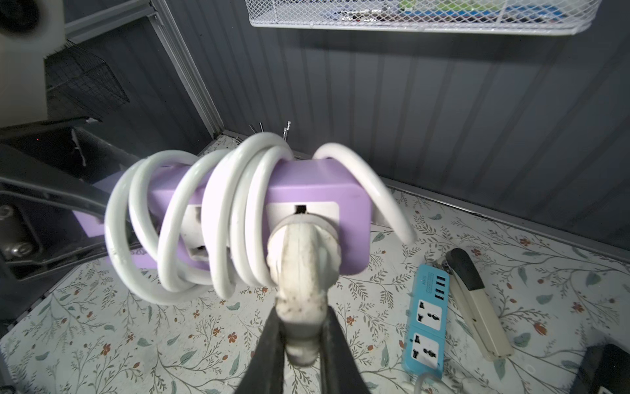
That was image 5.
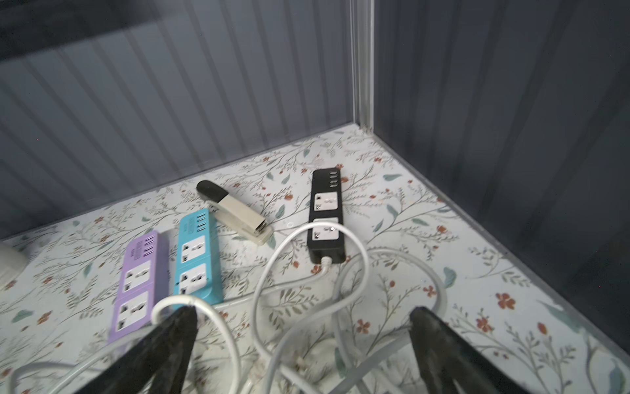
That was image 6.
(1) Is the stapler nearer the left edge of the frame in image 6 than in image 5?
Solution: yes
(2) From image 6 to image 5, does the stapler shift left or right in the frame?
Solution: right
